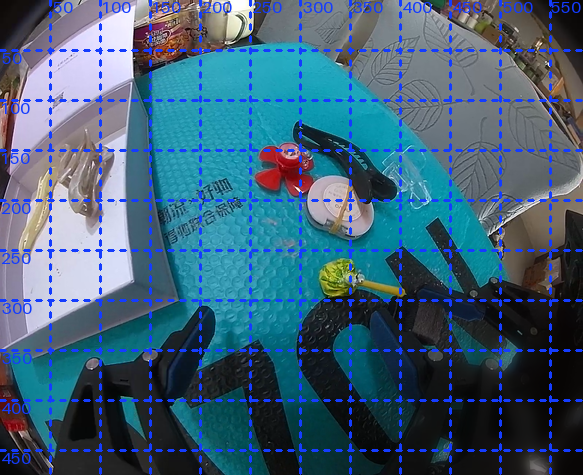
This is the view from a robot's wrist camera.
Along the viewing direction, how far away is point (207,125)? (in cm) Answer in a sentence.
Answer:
From the lens, point (207,125) is about 19.0 cm away.
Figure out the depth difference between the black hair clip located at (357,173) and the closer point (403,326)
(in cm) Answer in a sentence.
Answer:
Relative to the camera, the black hair clip located at (357,173) is deeper than point (403,326) by 3.2 cm.
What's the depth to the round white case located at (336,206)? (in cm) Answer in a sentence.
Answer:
Seen from the camera, the round white case located at (336,206) lies at a depth of 16.1 cm.
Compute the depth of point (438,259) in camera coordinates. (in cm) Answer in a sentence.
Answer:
In camera coordinates, point (438,259) has a depth of 17.3 cm.
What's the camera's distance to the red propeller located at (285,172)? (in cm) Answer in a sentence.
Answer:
The scene depth at the red propeller located at (285,172) is 17.3 cm.
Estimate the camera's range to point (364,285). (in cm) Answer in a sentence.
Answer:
Looking through the camera, point (364,285) is about 13.7 cm away.
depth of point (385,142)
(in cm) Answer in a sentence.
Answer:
The estimated depth of point (385,142) from the camera is 20.8 cm.
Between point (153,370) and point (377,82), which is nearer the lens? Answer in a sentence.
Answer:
Depth-wise, of point (377,82) and point (153,370), the nearer is point (153,370).
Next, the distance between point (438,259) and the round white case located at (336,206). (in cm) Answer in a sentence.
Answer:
Measured in 3D, the distance from point (438,259) to the round white case located at (336,206) is 11.0 cm.
